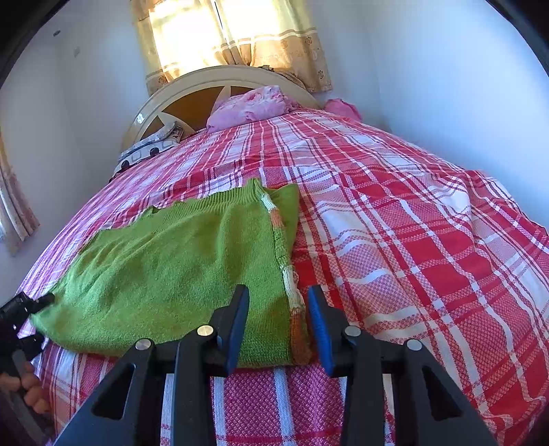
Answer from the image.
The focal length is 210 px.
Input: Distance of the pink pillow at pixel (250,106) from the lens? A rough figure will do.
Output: Approximately 1.11 m.
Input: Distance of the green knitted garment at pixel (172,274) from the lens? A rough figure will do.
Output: Approximately 0.17 m.
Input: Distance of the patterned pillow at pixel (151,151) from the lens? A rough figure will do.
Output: Approximately 1.26 m.
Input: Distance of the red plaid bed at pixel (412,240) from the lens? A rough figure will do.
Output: Approximately 0.17 m.
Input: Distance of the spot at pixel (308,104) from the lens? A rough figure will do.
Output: Approximately 1.42 m.
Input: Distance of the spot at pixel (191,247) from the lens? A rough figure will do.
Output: Approximately 0.20 m.
